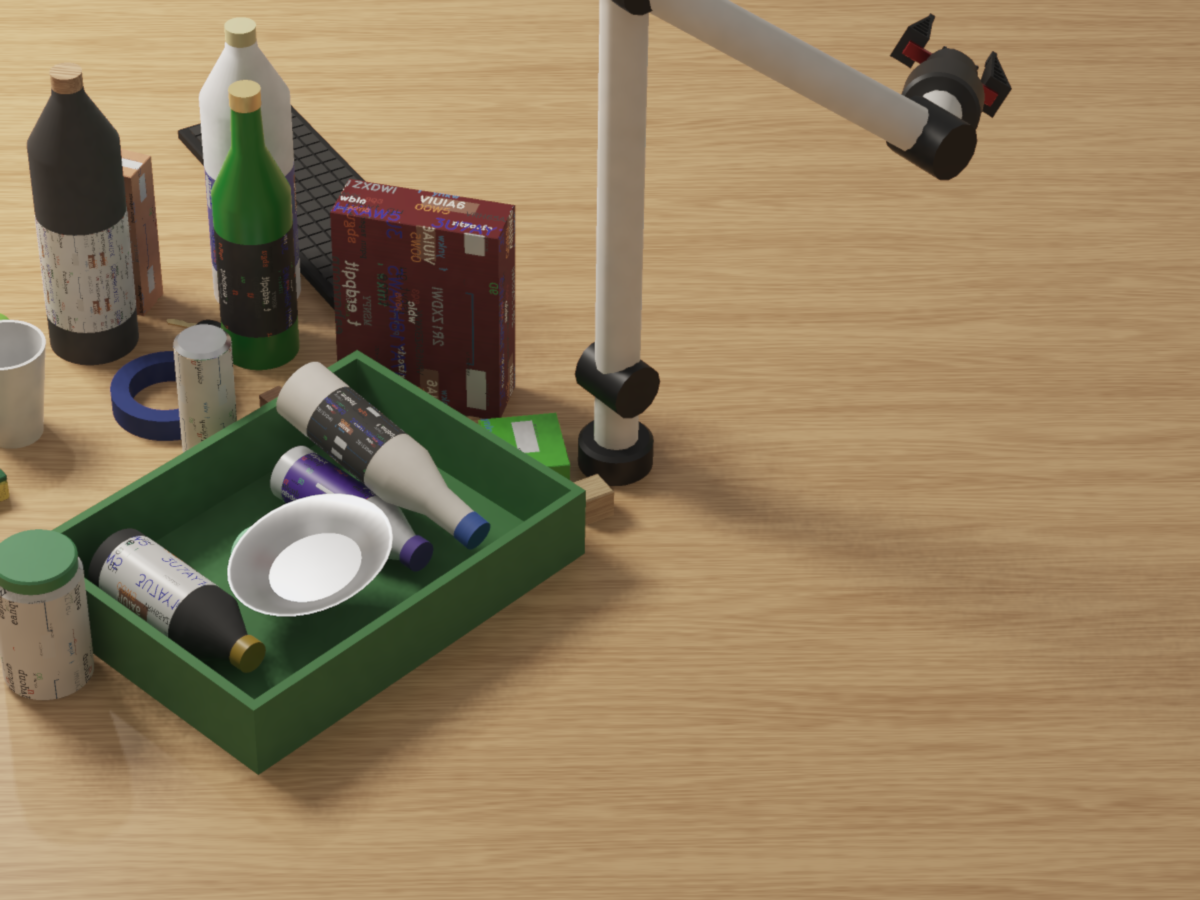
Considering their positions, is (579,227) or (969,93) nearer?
(969,93)

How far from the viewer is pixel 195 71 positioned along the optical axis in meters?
3.480

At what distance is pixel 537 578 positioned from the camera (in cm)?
280.4

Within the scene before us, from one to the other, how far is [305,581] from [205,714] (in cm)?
16.1

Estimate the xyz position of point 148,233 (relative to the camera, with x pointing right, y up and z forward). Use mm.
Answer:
(-448, 215, 3080)

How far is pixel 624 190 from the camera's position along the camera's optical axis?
2.725 meters

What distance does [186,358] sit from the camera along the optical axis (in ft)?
9.359

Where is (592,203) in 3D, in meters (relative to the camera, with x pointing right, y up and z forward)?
(-0.008, 0.261, 3.288)

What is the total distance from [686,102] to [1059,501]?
0.764 m

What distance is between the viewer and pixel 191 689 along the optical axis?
2.629 m

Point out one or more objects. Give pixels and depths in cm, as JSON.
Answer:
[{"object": "cube", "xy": [597, 498], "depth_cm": 286.2}, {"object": "can", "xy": [204, 382], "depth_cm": 286.6}]

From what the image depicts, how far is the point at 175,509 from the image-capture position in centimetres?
284.5

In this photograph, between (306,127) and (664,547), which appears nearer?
(664,547)

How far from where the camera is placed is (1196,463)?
2962 mm

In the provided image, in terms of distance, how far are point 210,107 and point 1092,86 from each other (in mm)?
1056

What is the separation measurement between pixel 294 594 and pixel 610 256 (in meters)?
0.411

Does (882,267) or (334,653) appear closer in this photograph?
(334,653)

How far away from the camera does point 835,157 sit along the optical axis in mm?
3364
